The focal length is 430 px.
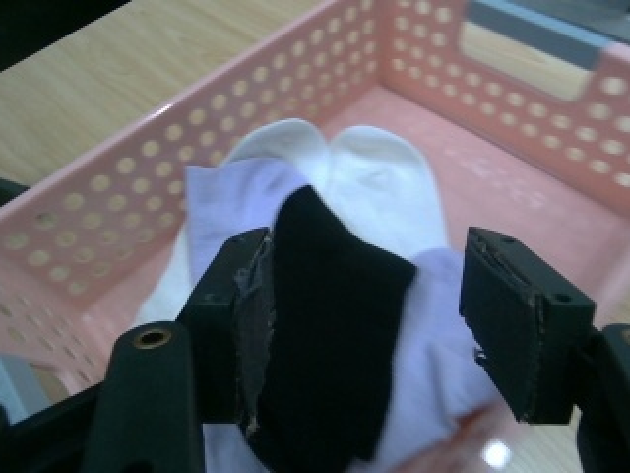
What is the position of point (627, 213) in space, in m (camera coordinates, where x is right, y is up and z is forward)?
(0.180, 0.013, 0.237)

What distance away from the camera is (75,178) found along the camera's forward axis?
0.205m

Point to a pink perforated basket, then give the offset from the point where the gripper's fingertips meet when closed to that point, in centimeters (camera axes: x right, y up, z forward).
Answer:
(605,148), offset (14.6, 5.5, 11.6)

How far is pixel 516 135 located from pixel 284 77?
0.492ft

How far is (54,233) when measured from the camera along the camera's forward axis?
21.3cm

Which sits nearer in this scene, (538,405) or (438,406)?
(538,405)

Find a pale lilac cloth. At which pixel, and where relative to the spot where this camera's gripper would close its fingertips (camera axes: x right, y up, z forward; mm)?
[219, 202], offset (-68, 26, 139)

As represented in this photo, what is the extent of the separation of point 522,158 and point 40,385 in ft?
0.923

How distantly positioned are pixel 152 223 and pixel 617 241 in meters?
0.266

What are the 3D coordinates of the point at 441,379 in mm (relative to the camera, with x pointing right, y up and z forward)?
(56, -63, 186)

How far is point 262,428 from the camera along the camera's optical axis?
0.617 feet

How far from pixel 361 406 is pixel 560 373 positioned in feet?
0.411

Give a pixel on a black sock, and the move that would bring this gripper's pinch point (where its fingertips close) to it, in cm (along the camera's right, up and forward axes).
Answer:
(329, 326), offset (-0.6, -3.6, 9.1)

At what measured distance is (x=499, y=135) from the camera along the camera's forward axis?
27.5 cm

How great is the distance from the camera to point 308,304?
214 mm

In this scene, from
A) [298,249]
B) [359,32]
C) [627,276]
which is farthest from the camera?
[359,32]

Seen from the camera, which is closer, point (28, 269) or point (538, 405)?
point (538, 405)

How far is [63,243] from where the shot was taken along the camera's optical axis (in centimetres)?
22.0

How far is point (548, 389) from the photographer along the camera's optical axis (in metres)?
0.072

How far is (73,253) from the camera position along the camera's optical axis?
8.93 inches
